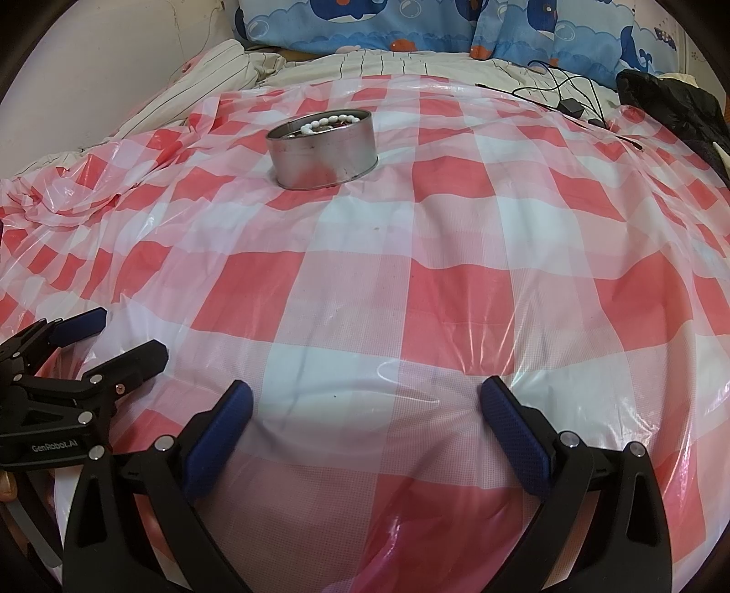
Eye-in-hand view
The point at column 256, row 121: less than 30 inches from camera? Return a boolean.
True
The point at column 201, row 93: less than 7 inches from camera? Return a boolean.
False
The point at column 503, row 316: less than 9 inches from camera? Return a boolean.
True
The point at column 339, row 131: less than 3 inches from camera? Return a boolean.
False
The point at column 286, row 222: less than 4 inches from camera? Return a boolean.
False
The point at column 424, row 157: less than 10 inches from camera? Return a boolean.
True
